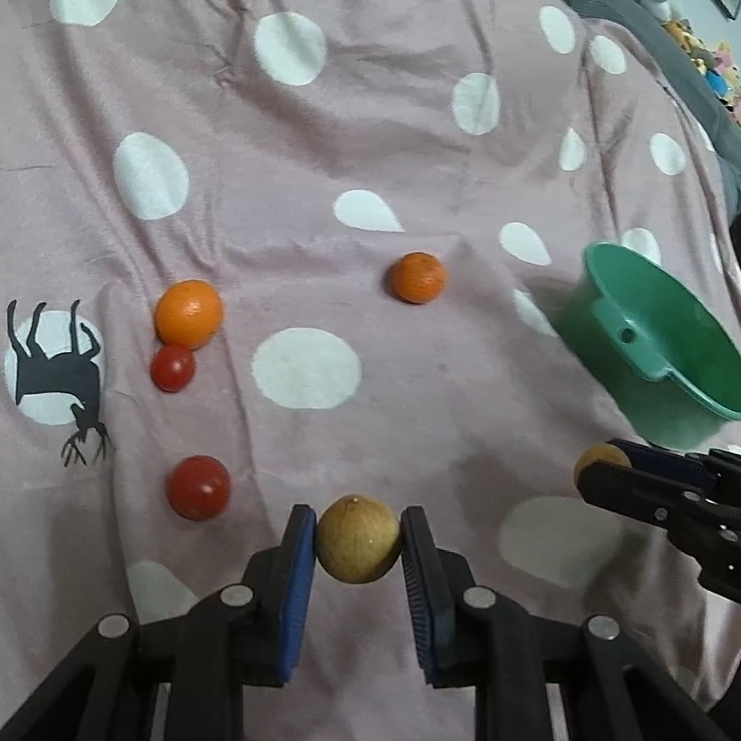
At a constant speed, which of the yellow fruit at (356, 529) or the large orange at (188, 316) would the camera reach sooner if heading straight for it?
the yellow fruit
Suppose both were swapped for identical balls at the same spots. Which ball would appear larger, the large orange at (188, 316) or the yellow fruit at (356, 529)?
the yellow fruit
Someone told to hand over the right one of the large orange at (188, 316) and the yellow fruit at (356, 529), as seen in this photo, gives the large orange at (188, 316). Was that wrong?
yes
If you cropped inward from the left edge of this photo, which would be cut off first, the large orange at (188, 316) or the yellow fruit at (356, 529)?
the large orange
